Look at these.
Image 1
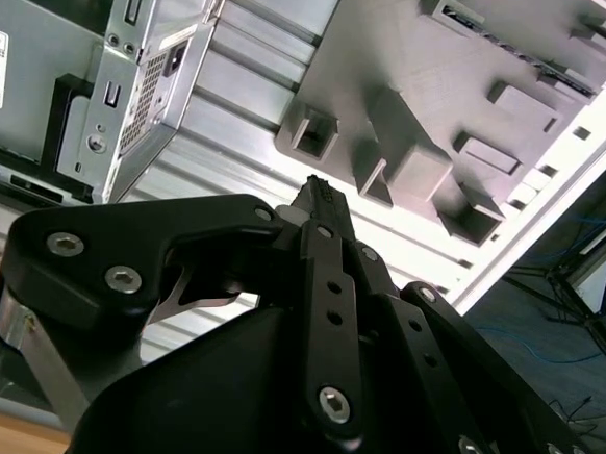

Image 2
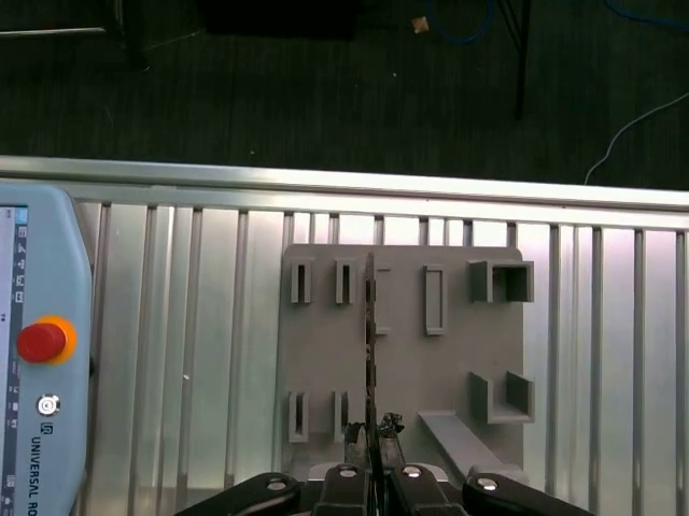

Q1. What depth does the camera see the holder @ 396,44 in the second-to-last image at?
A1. About 32.1 centimeters.

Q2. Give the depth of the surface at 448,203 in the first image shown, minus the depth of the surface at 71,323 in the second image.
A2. 6.6 centimeters.

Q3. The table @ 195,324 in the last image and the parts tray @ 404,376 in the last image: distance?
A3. About 18.4 centimeters.

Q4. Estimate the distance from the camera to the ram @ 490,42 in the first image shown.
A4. About 31.9 centimeters.

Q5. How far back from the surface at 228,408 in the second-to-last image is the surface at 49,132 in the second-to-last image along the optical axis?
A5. About 12.8 centimeters.

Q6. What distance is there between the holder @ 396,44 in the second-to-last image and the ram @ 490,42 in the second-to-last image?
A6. About 7.2 centimeters.

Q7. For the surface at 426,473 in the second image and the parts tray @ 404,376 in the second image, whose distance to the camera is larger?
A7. The parts tray @ 404,376 in the second image.

